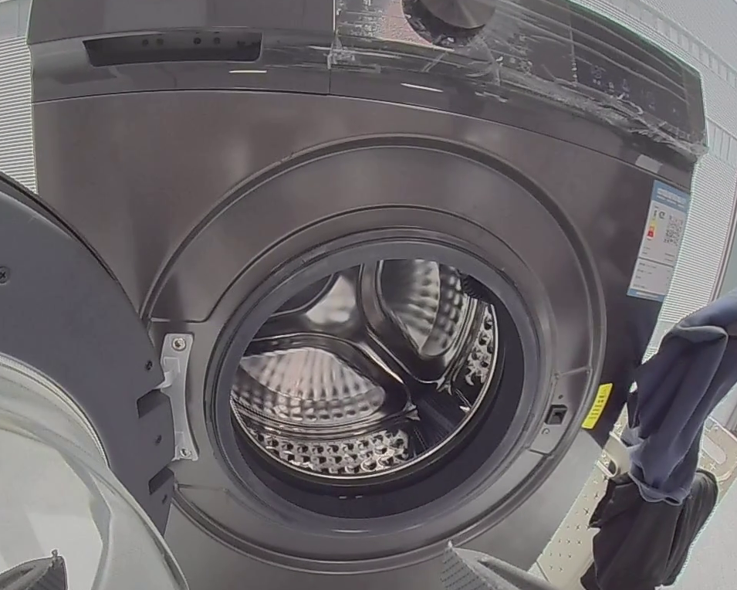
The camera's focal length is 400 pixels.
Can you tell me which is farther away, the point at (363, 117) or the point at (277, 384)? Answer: point at (277, 384)
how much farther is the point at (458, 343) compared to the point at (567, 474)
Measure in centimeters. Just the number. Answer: 27.2
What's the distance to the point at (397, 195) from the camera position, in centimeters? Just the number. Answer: 31.0
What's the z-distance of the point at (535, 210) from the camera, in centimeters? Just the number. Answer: 33.7
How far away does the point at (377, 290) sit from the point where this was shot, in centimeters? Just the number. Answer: 64.1
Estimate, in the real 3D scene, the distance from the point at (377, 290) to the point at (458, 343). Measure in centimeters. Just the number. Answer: 18.7
